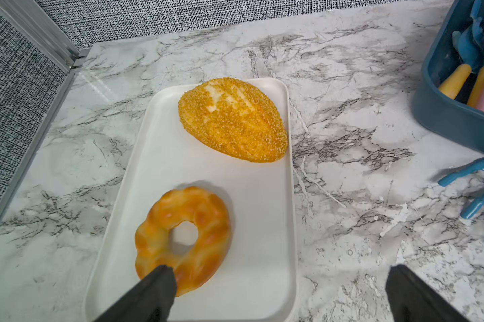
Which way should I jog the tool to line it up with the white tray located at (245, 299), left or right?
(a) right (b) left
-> (b) left
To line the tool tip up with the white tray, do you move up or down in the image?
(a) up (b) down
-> (b) down
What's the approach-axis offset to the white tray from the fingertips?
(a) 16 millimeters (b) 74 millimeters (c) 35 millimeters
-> (b) 74 millimeters
